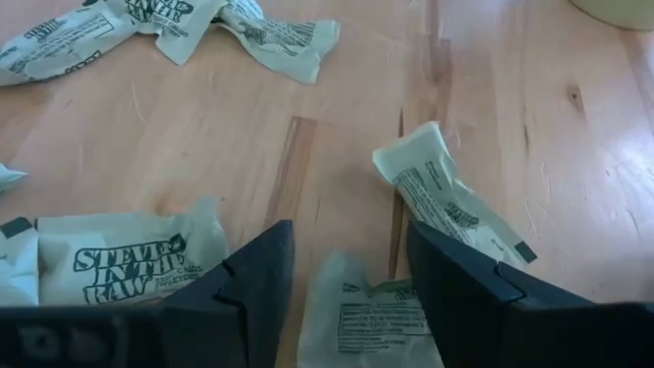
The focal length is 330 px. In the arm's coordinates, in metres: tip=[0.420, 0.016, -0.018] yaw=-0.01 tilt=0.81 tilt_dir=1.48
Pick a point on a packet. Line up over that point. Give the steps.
Packet: at (121, 257)
Where the gripper would land: (355, 241)
Offset right in the picture ~ -0.072 m
Offset up in the picture ~ -0.009 m
Picture right, in the arm's axes = (cos(yaw), sin(yaw)) = (cos(-0.01), sin(-0.01)) = (1.000, -0.010)
Picture up, in the arm's axes = (-sin(yaw), cos(yaw)) = (0.010, 1.000)
Move = offset right * picture right + offset up * picture up = -0.072 * (1.000, -0.010) + (-0.009) * (0.010, 1.000) = (-0.072, -0.008) m
Goal = tip + move = (0.420, 0.016) + (-0.072, -0.008) = (0.348, 0.008) m
Distance to move = sqrt((-0.072)**2 + (-0.008)**2) = 0.072 m
Lined up to begin with (within 0.02 m)? 0.072 >= 0.02, so no
